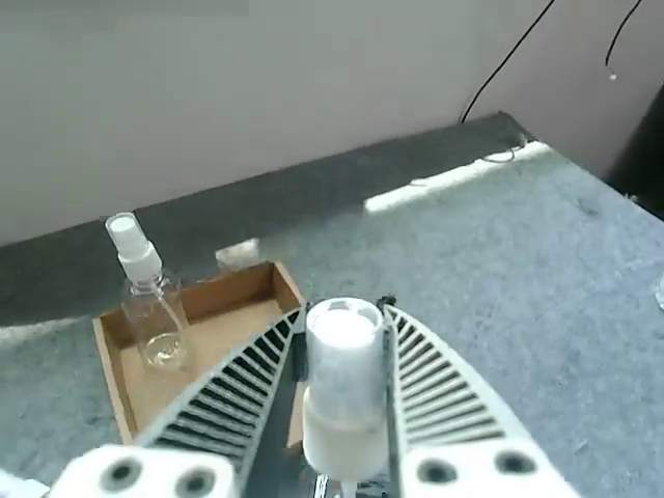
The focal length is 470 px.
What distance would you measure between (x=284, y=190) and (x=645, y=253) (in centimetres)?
41.7

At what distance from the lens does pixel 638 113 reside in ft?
3.312

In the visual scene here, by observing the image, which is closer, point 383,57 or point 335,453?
point 335,453

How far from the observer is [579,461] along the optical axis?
358 mm

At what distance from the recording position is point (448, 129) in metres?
0.681

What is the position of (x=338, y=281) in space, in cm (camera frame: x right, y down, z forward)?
(0.7, 3.3, 45.5)

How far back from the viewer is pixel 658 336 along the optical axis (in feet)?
1.476

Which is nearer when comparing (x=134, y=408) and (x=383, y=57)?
(x=134, y=408)

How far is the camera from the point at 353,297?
0.444m

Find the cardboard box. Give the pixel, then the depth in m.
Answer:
(233, 325), 0.405 m

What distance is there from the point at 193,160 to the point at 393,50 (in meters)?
0.258

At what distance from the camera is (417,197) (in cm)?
56.0

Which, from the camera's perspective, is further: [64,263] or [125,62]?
[64,263]

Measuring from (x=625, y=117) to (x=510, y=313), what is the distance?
775 millimetres

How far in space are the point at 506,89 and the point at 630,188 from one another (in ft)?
2.381

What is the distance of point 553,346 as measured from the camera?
1.407 feet

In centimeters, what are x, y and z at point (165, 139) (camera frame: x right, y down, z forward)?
(-16.2, -10.6, 46.0)

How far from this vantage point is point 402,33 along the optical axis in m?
0.528
